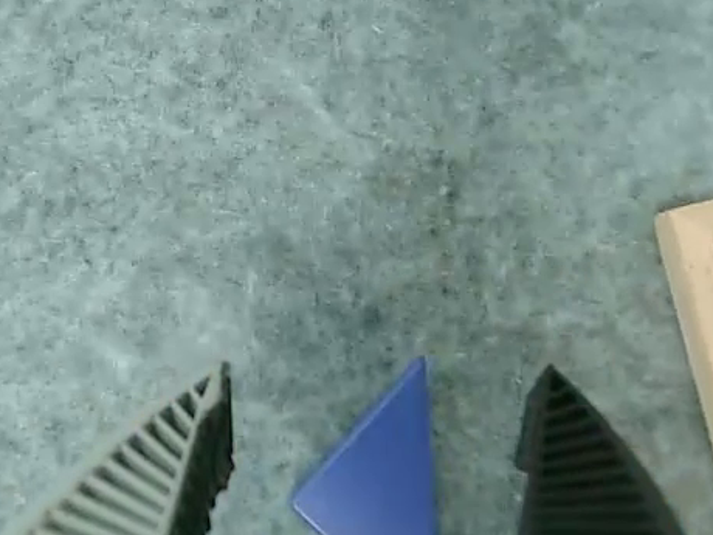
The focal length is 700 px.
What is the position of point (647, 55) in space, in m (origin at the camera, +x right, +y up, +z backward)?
(0.078, 0.057, -0.200)

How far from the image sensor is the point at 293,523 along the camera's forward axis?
0.17 metres

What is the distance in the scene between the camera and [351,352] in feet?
0.58

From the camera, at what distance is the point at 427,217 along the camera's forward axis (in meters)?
0.18

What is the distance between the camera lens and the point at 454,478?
0.578 ft

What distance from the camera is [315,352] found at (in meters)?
0.18

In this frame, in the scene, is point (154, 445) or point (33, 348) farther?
point (33, 348)

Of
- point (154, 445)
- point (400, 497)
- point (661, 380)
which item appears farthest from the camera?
point (661, 380)

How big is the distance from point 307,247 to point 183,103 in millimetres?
50

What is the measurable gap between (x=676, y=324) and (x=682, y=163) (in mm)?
43

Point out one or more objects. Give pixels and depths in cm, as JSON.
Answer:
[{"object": "dark blue triangle", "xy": [383, 503], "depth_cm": 16.4}]

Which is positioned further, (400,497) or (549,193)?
(549,193)

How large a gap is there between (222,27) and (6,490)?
5.14 inches

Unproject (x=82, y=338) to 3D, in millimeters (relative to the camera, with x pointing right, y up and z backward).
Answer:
(-68, -18, -170)

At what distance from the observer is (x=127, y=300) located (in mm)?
173

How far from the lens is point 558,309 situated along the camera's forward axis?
18.6cm

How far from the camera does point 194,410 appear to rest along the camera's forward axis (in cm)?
10.9
